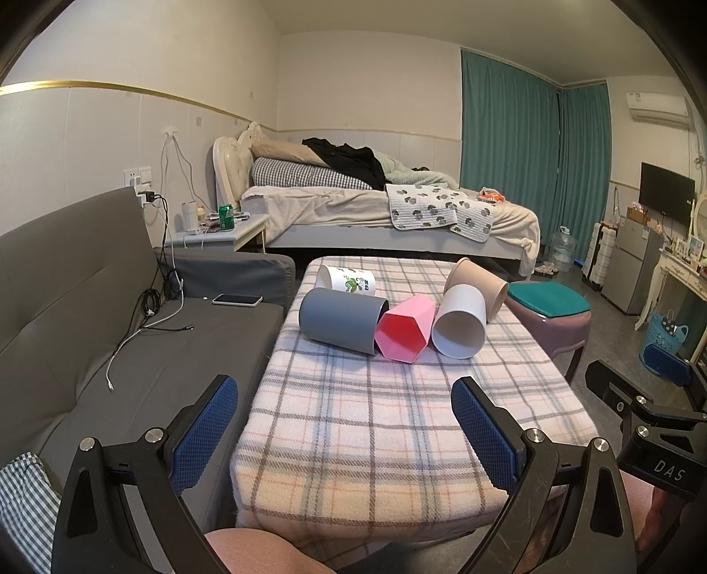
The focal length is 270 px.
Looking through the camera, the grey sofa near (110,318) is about 0.571 m away.
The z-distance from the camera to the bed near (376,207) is 1.502 m.
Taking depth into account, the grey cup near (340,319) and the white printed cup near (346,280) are 0.108 m apart.
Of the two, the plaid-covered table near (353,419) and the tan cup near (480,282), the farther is the tan cup.
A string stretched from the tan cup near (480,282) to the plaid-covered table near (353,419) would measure 0.281 m.
